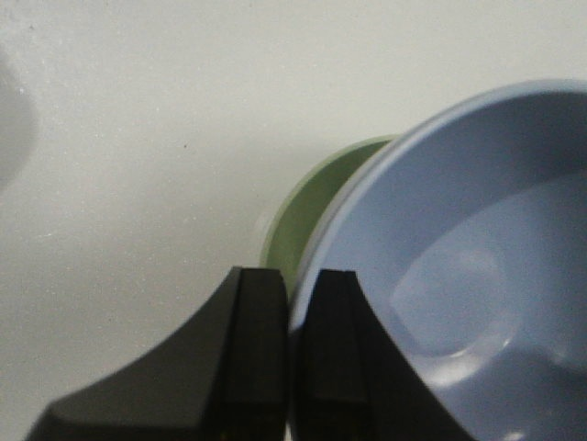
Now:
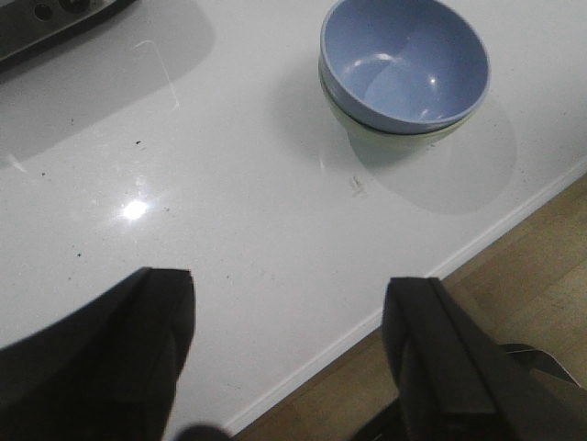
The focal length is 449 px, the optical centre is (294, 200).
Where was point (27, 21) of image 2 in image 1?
out of view
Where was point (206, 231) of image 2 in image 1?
out of view
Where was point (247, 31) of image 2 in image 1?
[99, 103]
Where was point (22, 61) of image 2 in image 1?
out of view
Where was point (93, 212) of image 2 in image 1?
out of view
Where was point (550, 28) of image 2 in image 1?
out of view
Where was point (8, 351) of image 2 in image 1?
on the gripper
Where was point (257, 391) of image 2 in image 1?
out of view
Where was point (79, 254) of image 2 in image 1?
out of view
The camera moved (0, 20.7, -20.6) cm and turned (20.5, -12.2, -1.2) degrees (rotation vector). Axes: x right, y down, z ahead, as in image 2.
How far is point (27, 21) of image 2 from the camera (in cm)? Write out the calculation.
In image 1: out of view, so can't triangulate
Depth ≈ 41.2 cm
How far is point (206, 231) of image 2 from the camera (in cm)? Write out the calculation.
In image 1: out of view, so can't triangulate
Depth ≈ 37.0 cm
